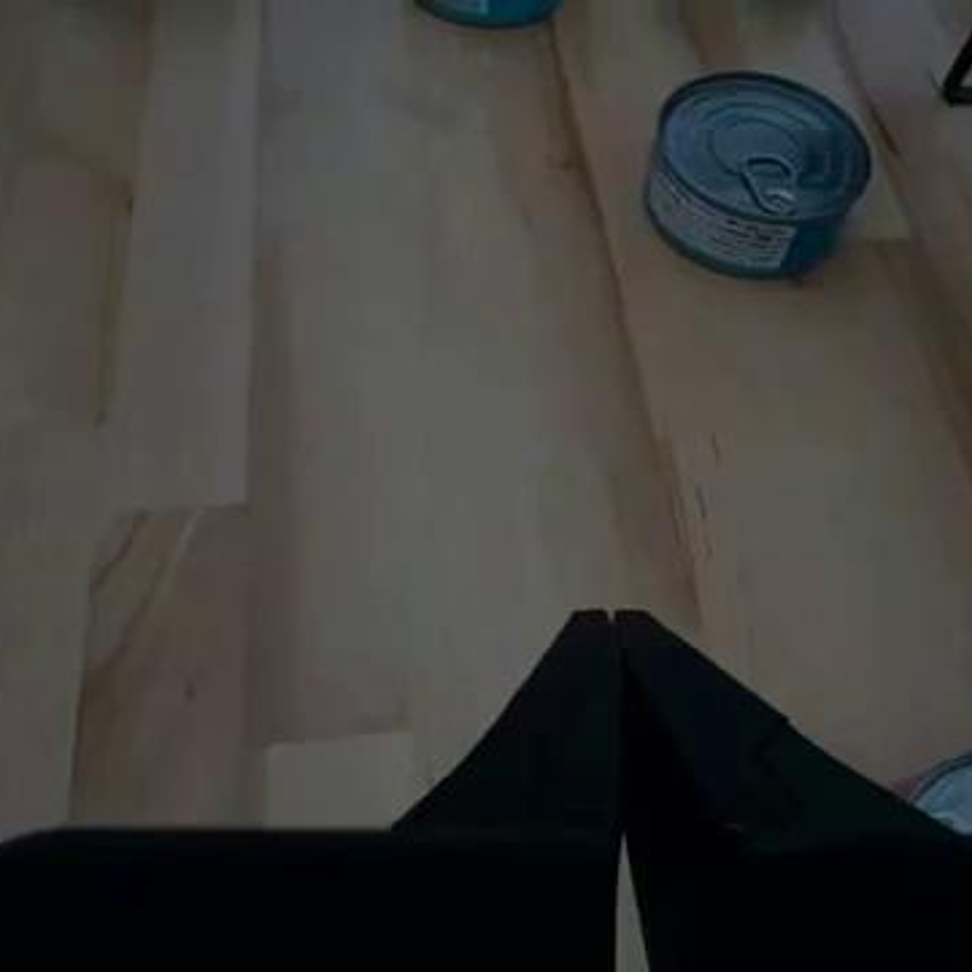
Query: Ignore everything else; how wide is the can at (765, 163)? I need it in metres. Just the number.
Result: 0.080
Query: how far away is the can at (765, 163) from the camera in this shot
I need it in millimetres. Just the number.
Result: 343
